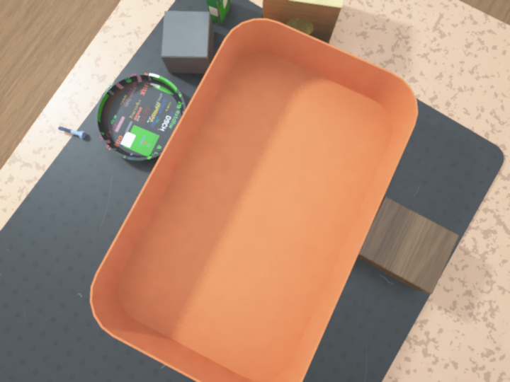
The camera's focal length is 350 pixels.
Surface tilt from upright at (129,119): 90°
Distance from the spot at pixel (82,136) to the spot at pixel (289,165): 204 millimeters
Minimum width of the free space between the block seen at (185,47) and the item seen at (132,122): 11 millimeters
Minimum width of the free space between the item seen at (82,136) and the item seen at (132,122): 17 millimeters
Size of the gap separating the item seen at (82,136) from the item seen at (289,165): 95 millimeters
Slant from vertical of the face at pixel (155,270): 90°
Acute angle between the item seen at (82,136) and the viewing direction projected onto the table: 72°
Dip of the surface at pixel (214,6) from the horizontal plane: 90°
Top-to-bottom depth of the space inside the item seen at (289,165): 52 millimeters
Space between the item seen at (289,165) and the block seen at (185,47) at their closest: 13 millimeters
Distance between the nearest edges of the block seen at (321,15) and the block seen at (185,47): 50 millimeters
